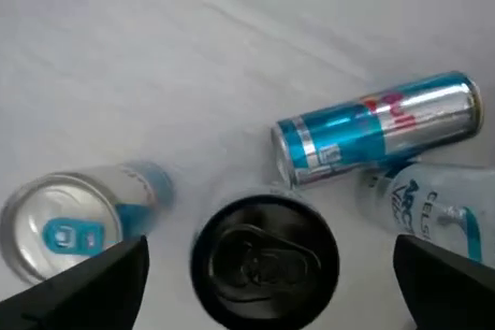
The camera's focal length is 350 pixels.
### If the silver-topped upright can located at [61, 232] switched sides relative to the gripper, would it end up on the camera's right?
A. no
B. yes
B

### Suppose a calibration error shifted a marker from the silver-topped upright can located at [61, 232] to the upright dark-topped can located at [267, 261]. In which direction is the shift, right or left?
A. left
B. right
B

